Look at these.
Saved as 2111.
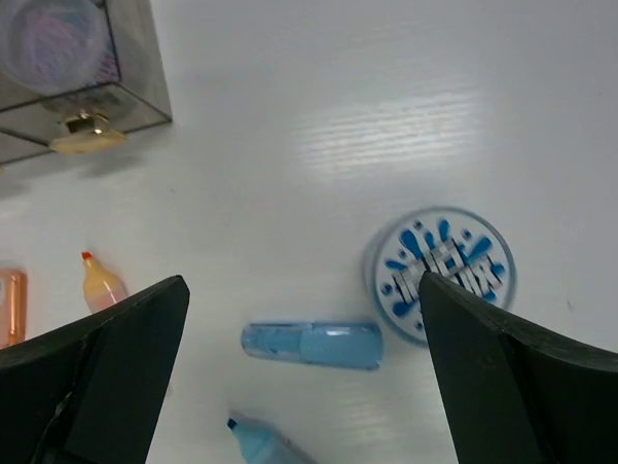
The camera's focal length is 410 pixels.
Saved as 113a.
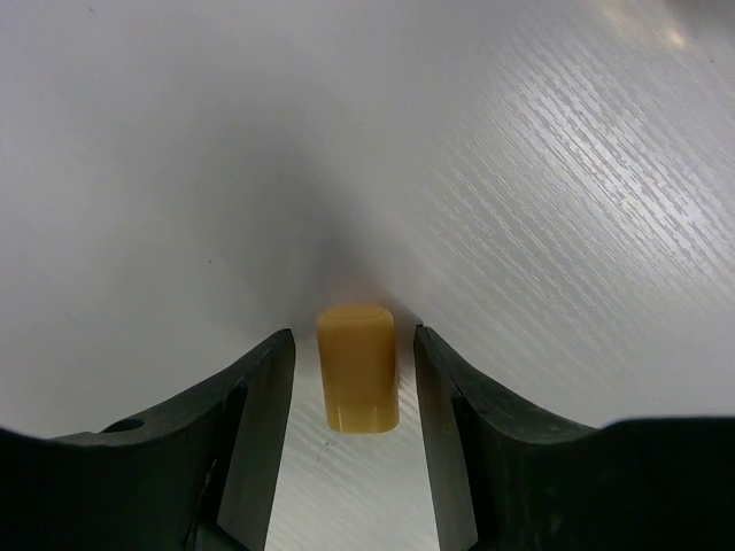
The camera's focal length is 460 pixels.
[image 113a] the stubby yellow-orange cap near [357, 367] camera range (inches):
5
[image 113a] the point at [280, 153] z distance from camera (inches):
5
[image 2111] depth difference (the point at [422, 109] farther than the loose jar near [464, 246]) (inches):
3
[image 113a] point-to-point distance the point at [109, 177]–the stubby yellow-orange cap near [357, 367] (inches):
4
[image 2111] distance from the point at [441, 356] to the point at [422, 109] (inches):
7
